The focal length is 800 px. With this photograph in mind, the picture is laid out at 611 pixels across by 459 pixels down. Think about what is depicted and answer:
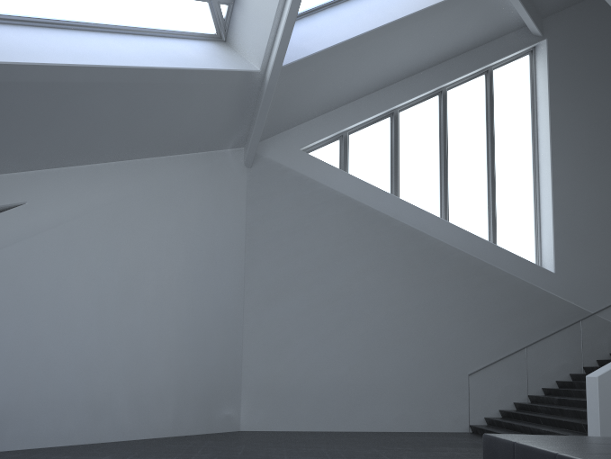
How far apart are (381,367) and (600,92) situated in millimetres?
9168

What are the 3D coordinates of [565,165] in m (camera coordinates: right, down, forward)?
(6.31, -1.56, 19.92)

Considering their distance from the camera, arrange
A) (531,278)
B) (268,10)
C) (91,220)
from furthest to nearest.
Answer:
1. (531,278)
2. (268,10)
3. (91,220)

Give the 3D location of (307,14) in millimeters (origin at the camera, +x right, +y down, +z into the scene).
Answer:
(29, -4469, 16774)

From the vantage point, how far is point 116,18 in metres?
13.0

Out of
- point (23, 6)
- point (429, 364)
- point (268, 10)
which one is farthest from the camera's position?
point (429, 364)

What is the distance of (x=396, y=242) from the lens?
18103 mm

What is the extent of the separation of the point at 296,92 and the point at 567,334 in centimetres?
861

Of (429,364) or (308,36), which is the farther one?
(429,364)

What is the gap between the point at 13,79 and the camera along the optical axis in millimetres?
10584

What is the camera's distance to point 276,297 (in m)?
17.0

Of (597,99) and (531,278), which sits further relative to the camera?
(597,99)

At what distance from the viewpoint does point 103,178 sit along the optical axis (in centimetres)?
1342

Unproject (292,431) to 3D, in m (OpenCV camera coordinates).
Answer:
(-0.28, 4.21, 16.55)

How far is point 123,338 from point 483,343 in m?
8.75

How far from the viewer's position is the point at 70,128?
40.1 feet

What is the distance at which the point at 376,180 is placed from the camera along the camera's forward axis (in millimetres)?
18893

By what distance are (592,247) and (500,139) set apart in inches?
135

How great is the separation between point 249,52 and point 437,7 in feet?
15.0

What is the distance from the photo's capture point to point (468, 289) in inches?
728

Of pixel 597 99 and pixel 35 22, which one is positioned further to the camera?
pixel 597 99

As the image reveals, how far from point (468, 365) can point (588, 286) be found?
12.5ft

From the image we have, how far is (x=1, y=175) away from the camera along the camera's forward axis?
11.7 m
